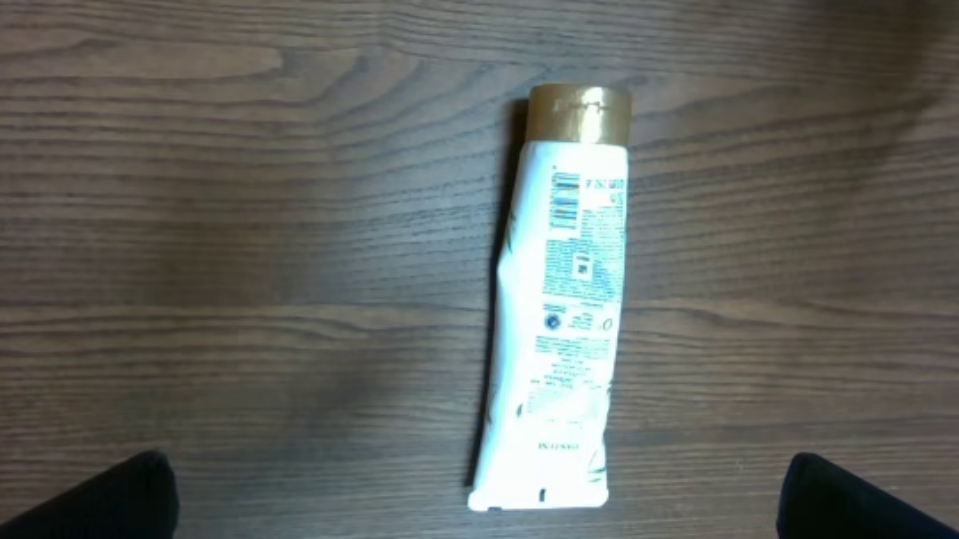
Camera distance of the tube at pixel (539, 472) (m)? 0.286 meters
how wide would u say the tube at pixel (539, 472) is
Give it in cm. 5.8 centimeters
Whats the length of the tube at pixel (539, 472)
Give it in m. 0.205 meters
